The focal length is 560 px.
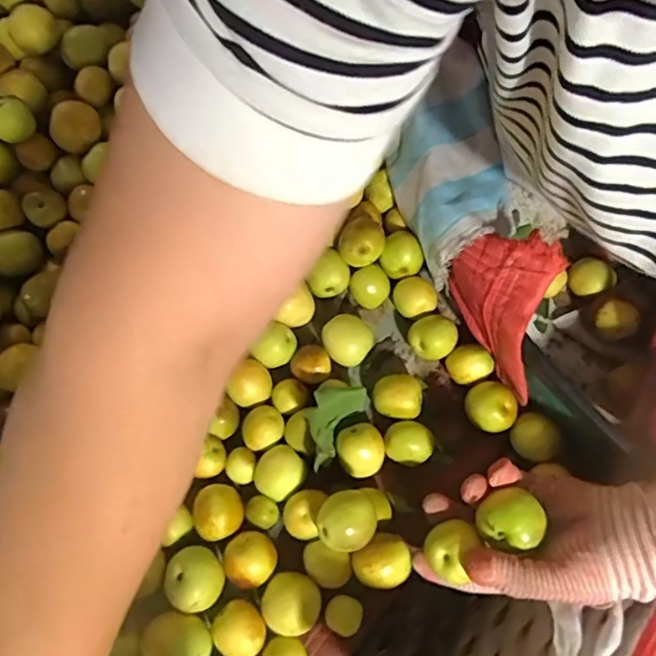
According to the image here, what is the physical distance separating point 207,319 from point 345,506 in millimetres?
208

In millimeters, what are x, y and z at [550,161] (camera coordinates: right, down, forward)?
(104, -77, 261)

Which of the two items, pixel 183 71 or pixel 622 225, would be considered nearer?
pixel 183 71

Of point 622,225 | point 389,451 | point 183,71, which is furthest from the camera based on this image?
point 389,451

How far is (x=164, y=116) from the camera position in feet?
0.56

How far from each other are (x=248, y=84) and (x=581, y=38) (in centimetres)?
11.1

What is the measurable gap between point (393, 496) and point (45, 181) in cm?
37.0

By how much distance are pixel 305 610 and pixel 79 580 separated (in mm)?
193

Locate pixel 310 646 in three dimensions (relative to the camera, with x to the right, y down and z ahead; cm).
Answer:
(-1.2, 22.2, 39.0)

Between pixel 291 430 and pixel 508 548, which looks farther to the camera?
pixel 291 430

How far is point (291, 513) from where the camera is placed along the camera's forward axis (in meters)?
0.39

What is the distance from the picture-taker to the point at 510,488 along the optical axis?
36.6 centimetres

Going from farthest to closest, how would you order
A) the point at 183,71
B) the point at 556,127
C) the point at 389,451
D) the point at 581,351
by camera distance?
the point at 581,351 > the point at 389,451 > the point at 556,127 > the point at 183,71

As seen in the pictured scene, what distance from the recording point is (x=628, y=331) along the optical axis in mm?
452

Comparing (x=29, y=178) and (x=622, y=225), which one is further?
(x=29, y=178)

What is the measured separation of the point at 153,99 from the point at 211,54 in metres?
0.02

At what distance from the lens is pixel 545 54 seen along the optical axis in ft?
0.72

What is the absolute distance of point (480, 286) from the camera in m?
0.41

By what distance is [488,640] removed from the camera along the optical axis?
0.42 meters

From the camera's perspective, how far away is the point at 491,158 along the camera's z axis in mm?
449

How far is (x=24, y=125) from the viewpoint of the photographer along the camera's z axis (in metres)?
0.43

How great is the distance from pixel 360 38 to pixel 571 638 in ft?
1.20

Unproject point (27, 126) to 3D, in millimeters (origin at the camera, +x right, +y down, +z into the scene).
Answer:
(-234, -156, 435)
